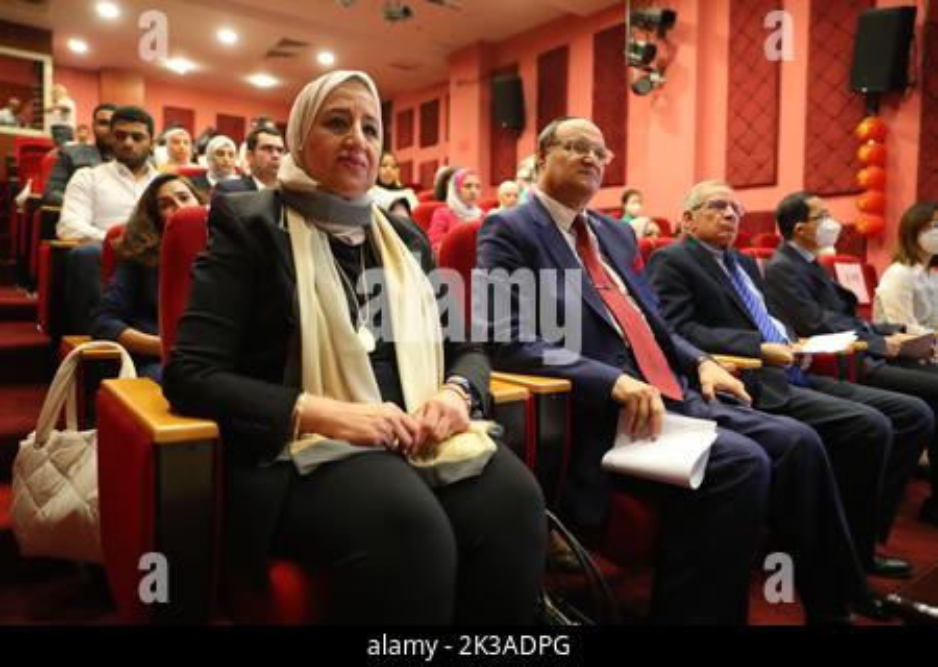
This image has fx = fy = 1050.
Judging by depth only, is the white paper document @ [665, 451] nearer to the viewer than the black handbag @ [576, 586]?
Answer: yep
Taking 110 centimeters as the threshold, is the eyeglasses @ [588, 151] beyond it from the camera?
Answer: yep
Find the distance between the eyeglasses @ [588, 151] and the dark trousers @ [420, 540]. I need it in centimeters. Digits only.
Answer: 113.0
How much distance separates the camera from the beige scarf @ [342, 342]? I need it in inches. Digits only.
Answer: 70.0
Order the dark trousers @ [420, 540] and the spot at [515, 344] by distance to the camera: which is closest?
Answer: dark trousers @ [420, 540]
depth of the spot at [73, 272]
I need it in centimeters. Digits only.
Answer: 300.6
